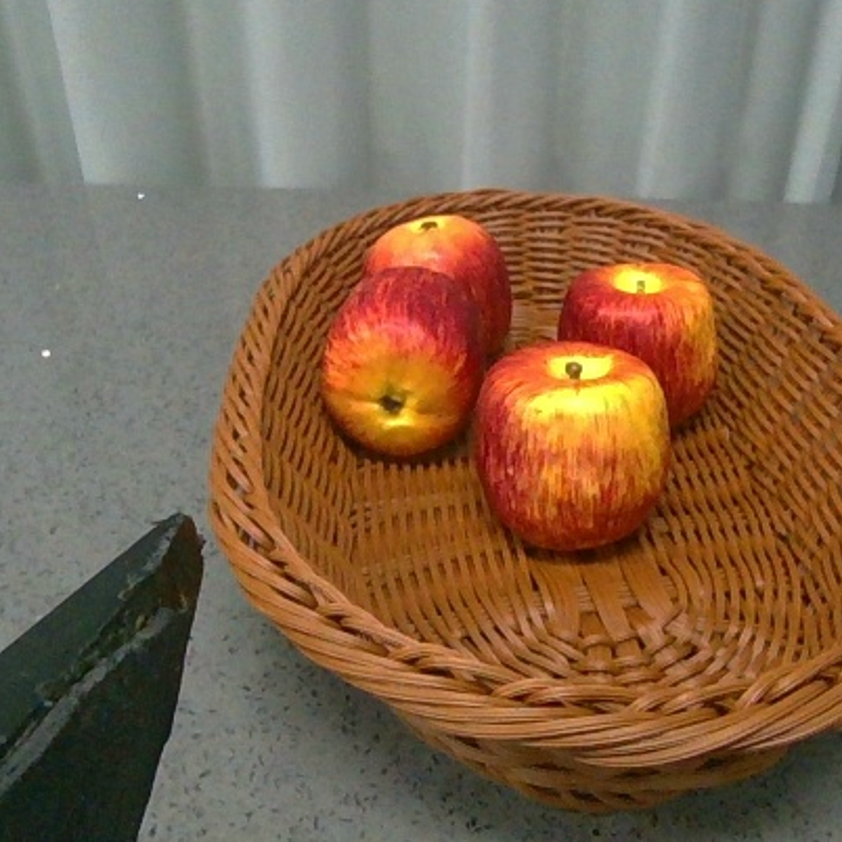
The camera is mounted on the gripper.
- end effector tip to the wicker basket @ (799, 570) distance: 221 mm
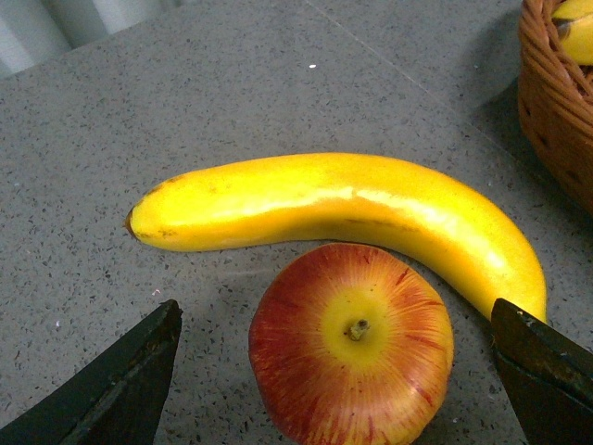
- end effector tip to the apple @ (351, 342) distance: 15 mm
